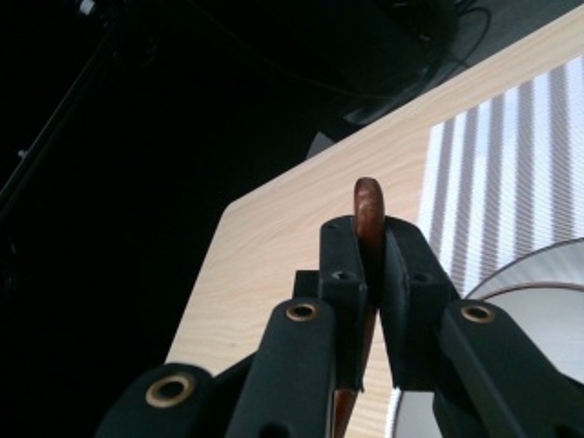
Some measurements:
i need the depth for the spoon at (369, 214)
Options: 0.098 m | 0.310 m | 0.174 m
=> 0.098 m
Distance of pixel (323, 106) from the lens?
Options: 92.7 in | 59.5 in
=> 59.5 in
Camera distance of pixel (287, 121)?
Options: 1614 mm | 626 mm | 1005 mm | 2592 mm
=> 1614 mm
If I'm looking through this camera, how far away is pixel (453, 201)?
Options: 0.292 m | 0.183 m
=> 0.292 m
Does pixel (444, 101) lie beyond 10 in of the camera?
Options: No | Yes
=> Yes
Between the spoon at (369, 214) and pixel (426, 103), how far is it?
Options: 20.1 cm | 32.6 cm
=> 32.6 cm
